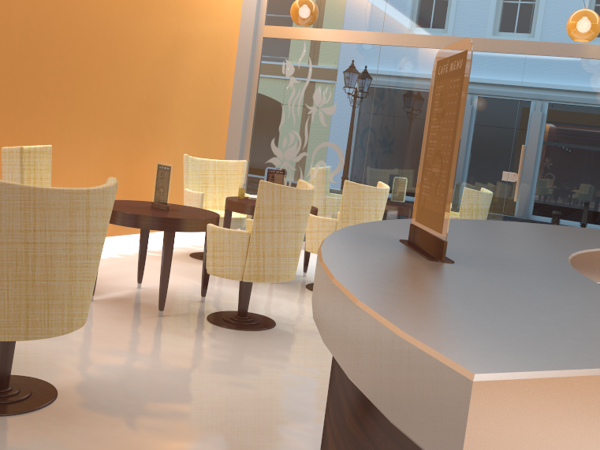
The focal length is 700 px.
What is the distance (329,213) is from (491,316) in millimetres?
7437

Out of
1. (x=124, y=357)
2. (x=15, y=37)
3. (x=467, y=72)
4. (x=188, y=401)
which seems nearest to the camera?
(x=467, y=72)

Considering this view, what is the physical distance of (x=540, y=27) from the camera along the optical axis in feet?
23.4

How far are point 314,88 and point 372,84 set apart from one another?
2.39ft

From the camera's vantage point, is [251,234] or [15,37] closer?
[251,234]

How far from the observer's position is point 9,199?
2.73 meters

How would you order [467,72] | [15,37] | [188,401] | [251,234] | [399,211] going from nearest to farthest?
[467,72], [188,401], [251,234], [15,37], [399,211]

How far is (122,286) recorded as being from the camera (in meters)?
5.52

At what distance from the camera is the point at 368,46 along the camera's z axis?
797cm

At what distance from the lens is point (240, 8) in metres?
8.54

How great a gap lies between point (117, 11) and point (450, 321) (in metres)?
6.54

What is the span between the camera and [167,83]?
7.54m

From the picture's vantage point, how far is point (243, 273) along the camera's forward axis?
179 inches

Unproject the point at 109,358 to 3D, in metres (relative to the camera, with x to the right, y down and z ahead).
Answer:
(-1.02, 0.72, 3.85)

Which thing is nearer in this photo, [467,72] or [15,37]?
[467,72]

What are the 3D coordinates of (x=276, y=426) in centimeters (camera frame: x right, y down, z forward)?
(-10, 91, 320)

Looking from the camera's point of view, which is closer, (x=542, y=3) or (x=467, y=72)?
(x=467, y=72)

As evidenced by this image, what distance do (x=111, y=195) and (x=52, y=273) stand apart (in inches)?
16.7

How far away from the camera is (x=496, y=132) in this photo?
738cm

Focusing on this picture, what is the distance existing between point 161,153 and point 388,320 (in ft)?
23.3

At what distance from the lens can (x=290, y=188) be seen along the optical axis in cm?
448

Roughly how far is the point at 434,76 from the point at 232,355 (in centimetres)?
296

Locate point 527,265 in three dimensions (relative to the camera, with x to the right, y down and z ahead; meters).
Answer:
(0.45, 0.08, 1.36)
